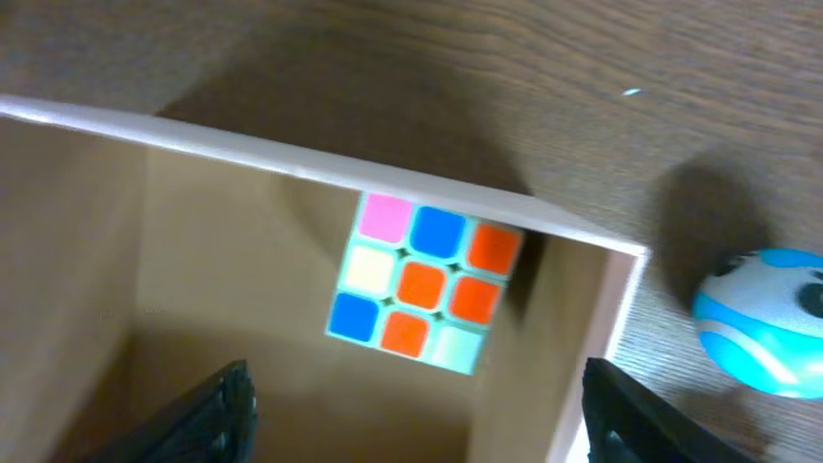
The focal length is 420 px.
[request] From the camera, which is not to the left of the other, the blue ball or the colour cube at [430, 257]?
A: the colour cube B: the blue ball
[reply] B
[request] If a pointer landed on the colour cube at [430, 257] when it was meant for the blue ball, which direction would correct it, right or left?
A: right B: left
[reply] A
